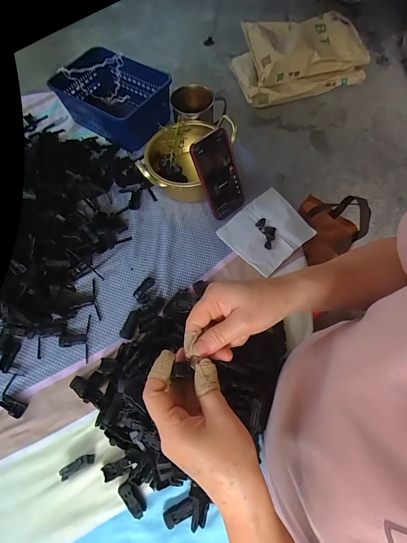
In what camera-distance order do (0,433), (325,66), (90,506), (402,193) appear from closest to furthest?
(90,506)
(0,433)
(402,193)
(325,66)

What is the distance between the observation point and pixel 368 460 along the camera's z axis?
173 mm

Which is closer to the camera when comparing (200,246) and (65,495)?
(65,495)

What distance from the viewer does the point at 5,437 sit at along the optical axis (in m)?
0.47

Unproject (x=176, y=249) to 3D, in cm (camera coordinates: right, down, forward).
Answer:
(-5.4, -4.5, 59.6)

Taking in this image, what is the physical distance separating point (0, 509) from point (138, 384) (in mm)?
276

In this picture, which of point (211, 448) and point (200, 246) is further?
point (200, 246)

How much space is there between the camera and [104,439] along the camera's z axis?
45.4 centimetres

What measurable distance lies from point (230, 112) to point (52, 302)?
156.3cm

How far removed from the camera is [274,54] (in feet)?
6.23

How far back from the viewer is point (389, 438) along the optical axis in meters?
0.17

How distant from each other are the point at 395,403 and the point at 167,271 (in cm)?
44.2

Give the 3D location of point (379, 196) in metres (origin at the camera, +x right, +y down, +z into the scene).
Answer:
(0.925, -0.393, 1.566)

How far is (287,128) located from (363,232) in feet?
4.59

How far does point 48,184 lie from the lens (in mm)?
598

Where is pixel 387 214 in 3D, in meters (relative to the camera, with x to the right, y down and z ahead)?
(0.970, -0.299, 1.570)

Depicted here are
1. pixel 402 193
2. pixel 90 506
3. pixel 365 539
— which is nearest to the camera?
pixel 365 539

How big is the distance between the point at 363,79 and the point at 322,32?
403 millimetres

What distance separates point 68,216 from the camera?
1.966ft

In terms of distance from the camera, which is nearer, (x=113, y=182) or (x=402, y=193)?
(x=113, y=182)

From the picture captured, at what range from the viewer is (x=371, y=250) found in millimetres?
344

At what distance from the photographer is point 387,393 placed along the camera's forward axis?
187 mm

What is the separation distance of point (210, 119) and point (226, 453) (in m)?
0.68
